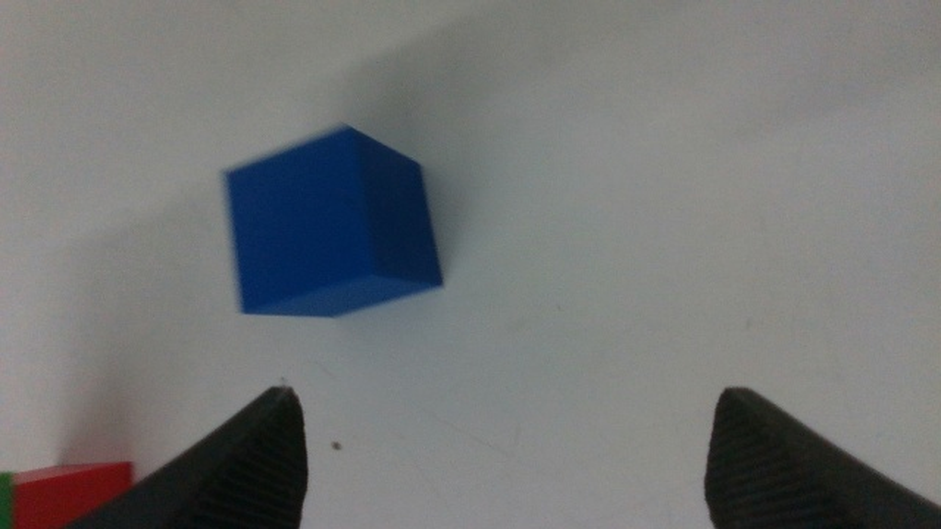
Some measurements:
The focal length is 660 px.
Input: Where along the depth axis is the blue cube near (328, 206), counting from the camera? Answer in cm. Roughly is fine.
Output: 21 cm
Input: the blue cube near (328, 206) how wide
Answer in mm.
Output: 66 mm
